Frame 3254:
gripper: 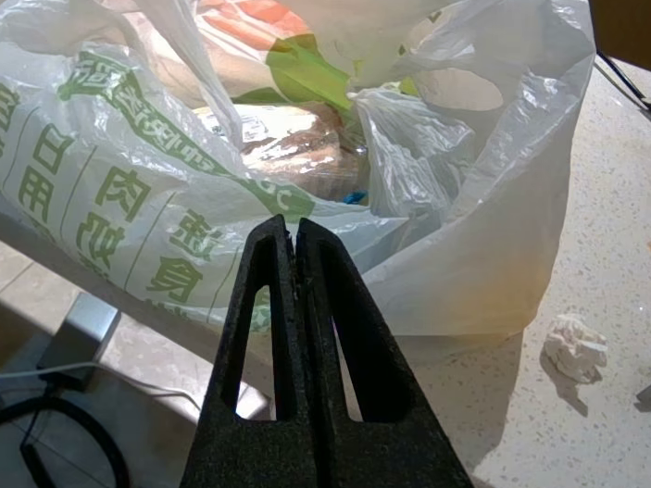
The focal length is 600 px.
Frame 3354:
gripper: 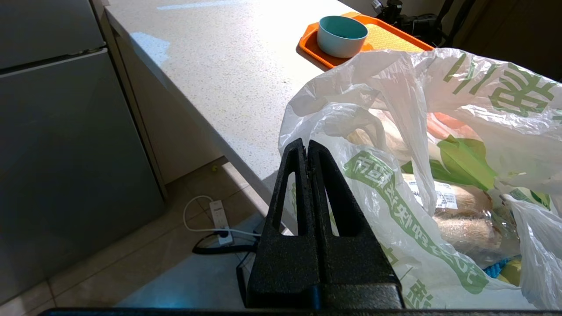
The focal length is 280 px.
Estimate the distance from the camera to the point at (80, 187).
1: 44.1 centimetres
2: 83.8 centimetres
2: 83.8 centimetres
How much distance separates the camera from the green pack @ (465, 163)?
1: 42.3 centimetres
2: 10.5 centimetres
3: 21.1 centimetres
1: 42.3 centimetres
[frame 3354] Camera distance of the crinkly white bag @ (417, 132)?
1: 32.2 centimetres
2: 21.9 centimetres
1: 32.2 centimetres
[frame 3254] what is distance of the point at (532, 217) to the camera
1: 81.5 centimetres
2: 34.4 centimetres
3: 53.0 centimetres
2: 34.4 centimetres
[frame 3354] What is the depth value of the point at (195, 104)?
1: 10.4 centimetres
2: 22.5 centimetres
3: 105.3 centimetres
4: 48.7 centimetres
4: 48.7 centimetres
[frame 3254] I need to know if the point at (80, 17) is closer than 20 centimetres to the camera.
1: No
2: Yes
1: No
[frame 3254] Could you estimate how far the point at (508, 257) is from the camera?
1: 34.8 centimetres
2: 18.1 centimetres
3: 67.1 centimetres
1: 34.8 centimetres
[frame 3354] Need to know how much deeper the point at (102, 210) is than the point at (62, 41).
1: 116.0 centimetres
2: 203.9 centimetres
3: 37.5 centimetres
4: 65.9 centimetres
3: 37.5 centimetres
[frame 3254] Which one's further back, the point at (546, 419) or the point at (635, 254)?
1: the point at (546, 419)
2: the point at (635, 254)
2: the point at (635, 254)
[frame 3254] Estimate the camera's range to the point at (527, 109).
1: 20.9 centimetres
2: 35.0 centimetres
2: 35.0 centimetres
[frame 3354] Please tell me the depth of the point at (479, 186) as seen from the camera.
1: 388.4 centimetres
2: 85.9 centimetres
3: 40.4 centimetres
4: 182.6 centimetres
3: 40.4 centimetres
